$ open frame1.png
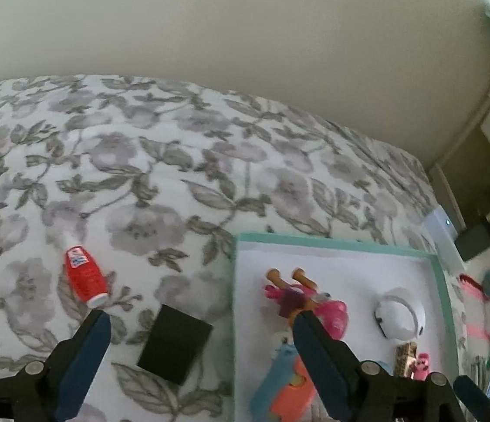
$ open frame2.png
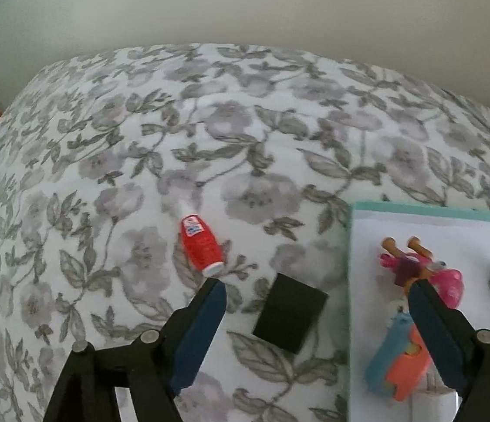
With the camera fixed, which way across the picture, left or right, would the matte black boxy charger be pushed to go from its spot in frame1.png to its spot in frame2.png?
Right.
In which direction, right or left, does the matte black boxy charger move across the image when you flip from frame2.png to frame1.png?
Left.
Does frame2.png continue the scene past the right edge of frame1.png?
No.
